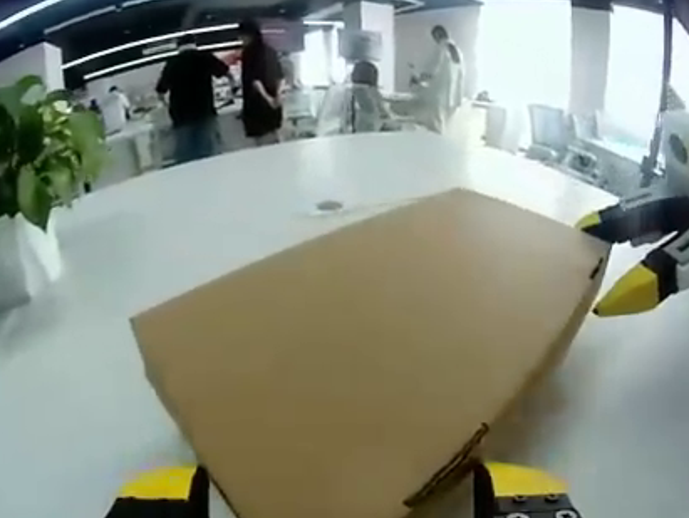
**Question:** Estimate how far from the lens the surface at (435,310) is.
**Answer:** 15.1cm

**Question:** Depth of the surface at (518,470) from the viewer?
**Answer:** 8.7cm

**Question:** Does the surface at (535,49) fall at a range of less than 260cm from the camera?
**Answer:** No

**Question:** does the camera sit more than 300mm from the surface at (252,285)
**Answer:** No

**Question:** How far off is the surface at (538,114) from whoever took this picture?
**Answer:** 243.5cm

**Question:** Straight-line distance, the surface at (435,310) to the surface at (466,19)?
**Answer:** 634.3cm

